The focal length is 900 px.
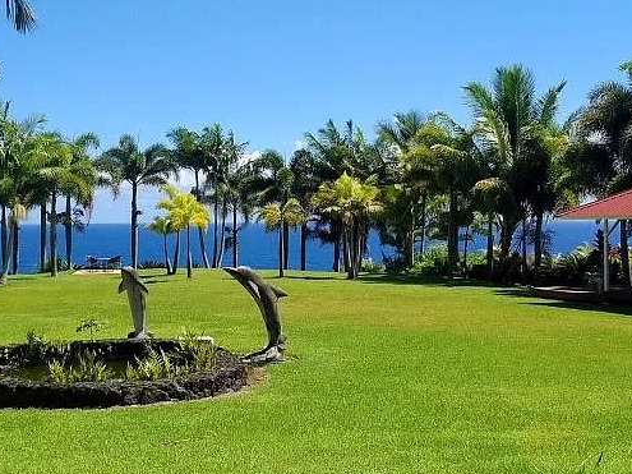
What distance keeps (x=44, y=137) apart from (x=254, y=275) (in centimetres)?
2305

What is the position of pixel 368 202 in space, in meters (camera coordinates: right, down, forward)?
(2.10, -1.38, 36.19)

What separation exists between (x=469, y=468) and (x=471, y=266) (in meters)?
28.8

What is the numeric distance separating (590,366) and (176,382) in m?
5.43

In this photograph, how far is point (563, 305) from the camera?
70.5 ft

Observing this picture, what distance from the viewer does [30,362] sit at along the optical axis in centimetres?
1161

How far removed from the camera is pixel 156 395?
9.29m

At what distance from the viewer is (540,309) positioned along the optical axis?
66.2 feet

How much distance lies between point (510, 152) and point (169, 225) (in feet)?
44.0

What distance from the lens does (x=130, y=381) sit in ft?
31.4

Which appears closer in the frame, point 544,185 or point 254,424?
point 254,424

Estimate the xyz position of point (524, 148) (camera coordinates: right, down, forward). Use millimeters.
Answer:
(7248, -3069, 31566)

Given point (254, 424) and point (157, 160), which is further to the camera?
point (157, 160)

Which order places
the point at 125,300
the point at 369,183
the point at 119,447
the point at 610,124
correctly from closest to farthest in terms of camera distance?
the point at 119,447 < the point at 125,300 < the point at 610,124 < the point at 369,183

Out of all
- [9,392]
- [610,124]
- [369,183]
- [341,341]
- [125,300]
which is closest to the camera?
[9,392]

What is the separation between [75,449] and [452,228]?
2890 cm

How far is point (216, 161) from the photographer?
4288 cm

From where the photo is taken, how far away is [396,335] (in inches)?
589

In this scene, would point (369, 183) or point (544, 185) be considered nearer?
point (544, 185)

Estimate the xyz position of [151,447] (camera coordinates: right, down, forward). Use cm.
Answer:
(-134, 172, 723)

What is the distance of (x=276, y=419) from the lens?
329 inches

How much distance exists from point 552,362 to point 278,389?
4.00 metres

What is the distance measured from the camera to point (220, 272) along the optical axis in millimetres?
39073
